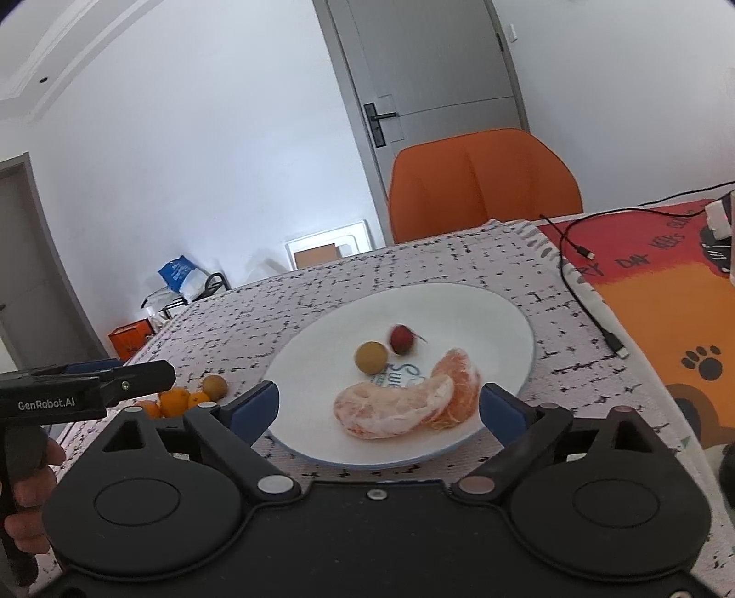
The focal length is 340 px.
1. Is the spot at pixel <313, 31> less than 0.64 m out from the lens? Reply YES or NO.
NO
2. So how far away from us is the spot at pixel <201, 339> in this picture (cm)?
45.7 cm.
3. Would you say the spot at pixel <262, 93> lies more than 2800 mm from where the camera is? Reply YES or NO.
NO
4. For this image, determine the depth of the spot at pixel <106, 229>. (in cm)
183.0 cm from the camera.
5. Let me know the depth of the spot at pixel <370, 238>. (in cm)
Somewhere near 179.8 cm.
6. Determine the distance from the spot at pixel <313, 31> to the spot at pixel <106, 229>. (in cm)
Around 187.8 cm, point to point.
